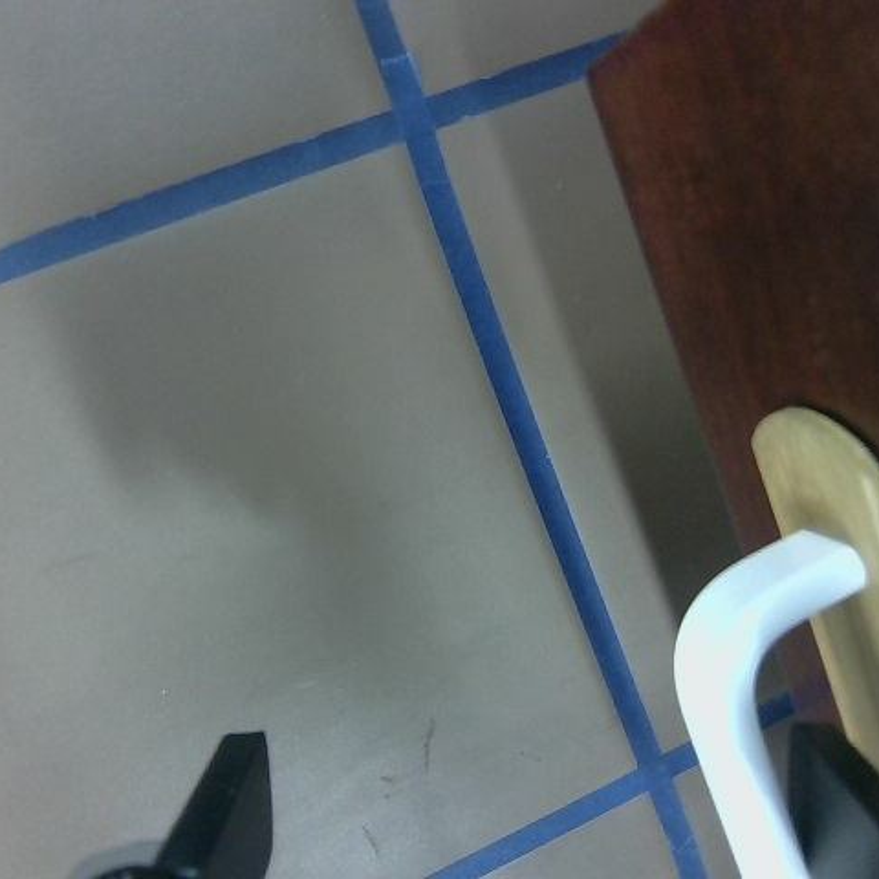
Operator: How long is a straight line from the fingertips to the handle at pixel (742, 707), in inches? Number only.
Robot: 1.8
